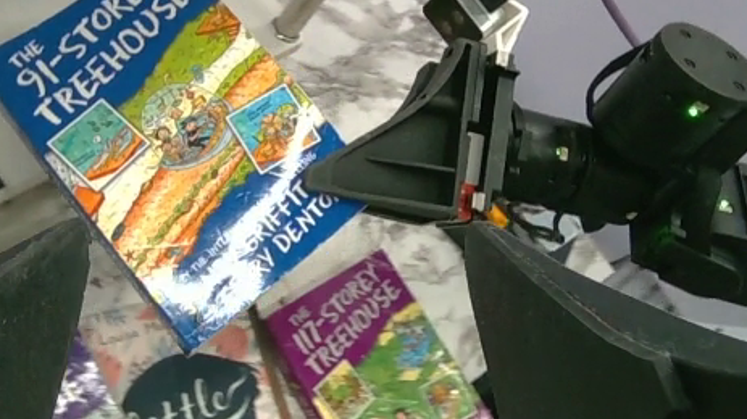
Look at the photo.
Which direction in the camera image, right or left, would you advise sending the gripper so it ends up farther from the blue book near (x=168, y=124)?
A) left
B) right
B
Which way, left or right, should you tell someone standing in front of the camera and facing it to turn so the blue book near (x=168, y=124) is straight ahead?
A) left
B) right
B
